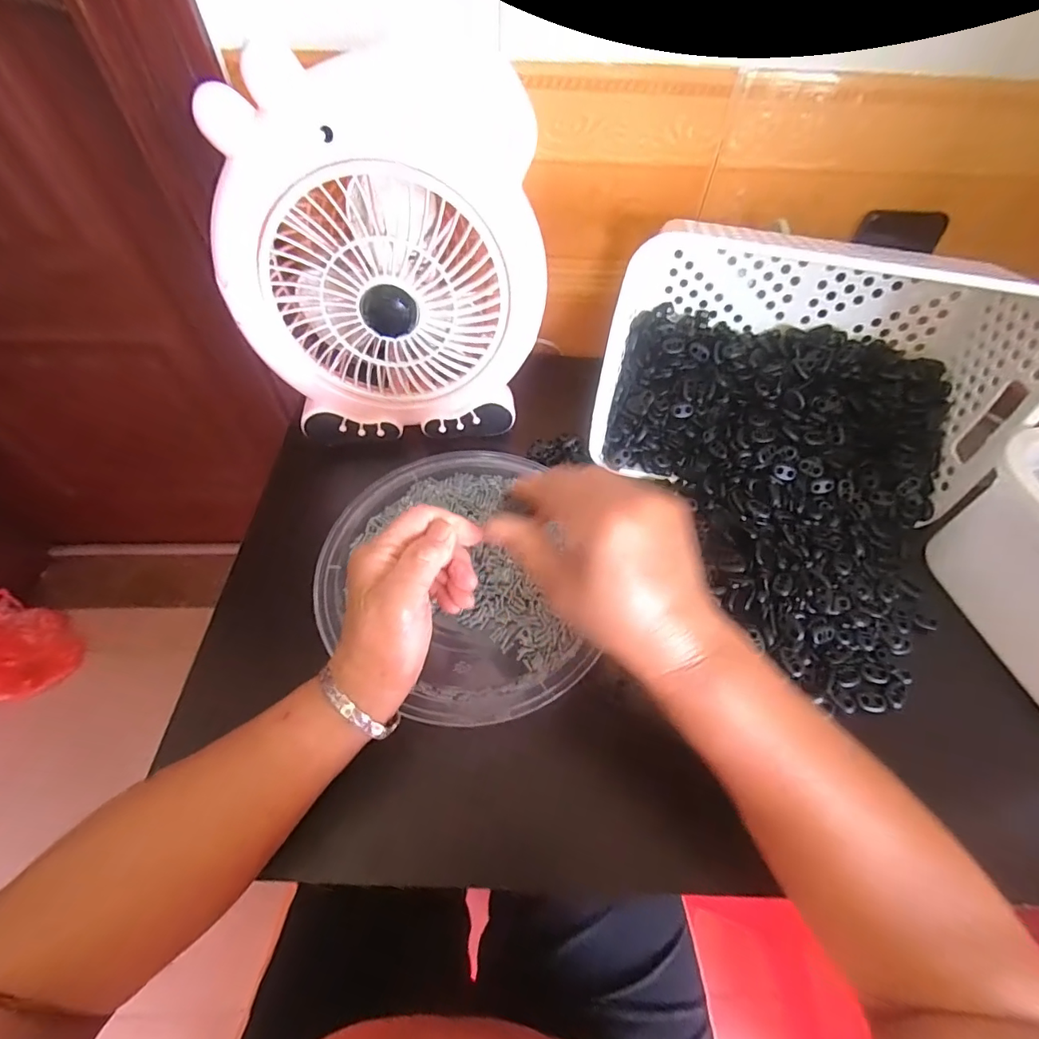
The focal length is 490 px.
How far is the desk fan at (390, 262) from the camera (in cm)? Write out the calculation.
Opposite edges: (372, 45), (372, 438)
Physical size ≈ 31.2 cm
Size in the image = 438 - 45 = 393 px
Depth = focal length × physical size / size in the image = 490 × 31.2 / 393 = 38.9 cm
